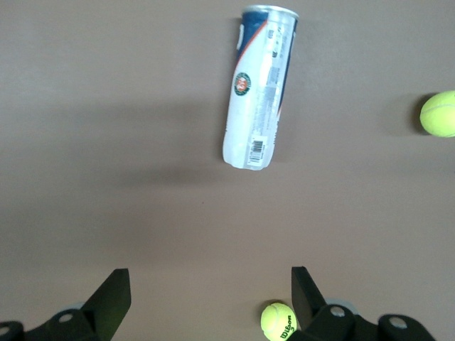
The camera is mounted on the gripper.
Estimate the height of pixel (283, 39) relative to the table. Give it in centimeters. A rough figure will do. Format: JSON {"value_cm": 7}
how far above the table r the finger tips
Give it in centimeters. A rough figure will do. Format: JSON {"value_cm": 30}
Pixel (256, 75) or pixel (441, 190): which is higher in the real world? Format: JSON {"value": "pixel (256, 75)"}
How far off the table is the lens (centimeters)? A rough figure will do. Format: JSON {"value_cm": 44}
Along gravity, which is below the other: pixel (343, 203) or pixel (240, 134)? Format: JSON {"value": "pixel (343, 203)"}
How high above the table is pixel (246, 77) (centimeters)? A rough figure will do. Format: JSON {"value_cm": 7}
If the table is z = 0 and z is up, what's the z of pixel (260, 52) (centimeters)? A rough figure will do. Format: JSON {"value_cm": 7}
